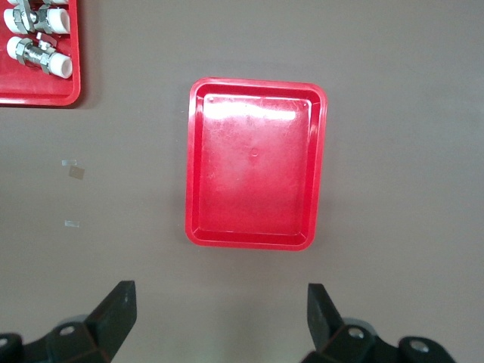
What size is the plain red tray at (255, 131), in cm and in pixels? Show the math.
True span ≈ 32.9 cm
Opposite edges: (250, 247), (259, 80)
Apparent span = sqrt((259 - 250)^2 + (247 - 80)^2) = 167 px
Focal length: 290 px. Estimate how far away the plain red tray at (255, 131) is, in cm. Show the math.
Depth = focal length * true span / apparent span = 290 * 32.9 / 167 = 57.1 cm
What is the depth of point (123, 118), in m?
0.59
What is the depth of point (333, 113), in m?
0.59
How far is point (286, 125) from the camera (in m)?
0.59
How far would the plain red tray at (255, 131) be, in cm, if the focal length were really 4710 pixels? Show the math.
Depth = focal length * true span / apparent span = 4710 * 32.9 / 167 = 927.9 cm
